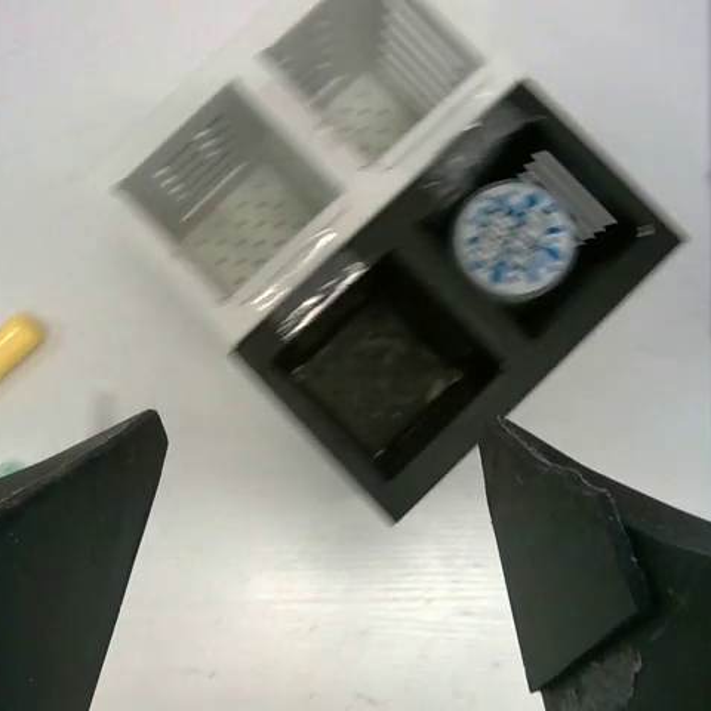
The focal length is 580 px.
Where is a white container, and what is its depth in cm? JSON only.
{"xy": [301, 148], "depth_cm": 26.8}
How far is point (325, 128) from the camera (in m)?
0.27
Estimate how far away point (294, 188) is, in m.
0.35
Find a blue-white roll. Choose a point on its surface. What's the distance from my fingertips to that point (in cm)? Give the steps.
Where the fingertips would meet: pixel (321, 428), depth ≈ 14.9 cm
Blue-white roll: pixel (513, 240), depth ≈ 27.6 cm
Ahead = object depth − fingertip depth = 27.6 − 14.9 = 12.7 cm
Right of the fingertips ≈ 8.6 cm
Down from the fingertips ≈ -7.5 cm
Straight-line distance = √(ahead² + right² + down²) = √(12.7² + 8.6² + (-7.5)²) = 17.1 cm
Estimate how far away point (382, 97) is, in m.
0.38
